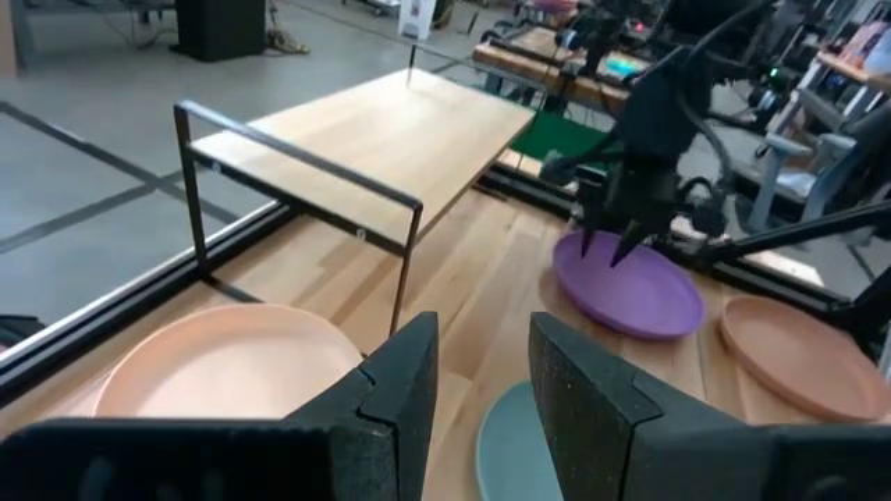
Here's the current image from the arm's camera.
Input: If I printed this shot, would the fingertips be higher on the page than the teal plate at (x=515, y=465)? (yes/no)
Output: yes
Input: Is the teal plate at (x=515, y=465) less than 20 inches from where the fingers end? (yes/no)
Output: yes
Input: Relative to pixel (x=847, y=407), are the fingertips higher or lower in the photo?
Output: higher
